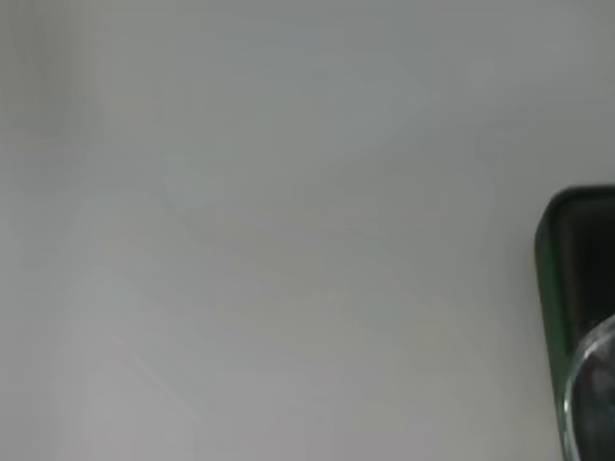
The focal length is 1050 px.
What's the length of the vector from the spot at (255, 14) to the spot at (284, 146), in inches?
1.6 inches
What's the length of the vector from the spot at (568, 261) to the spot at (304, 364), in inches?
2.6 inches
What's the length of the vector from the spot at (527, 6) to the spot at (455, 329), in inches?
3.9 inches
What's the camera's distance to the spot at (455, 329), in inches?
Looks like 9.8 inches.
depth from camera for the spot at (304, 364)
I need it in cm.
24.5 centimetres from the camera.
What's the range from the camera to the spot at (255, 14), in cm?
Depth: 29.0 centimetres.
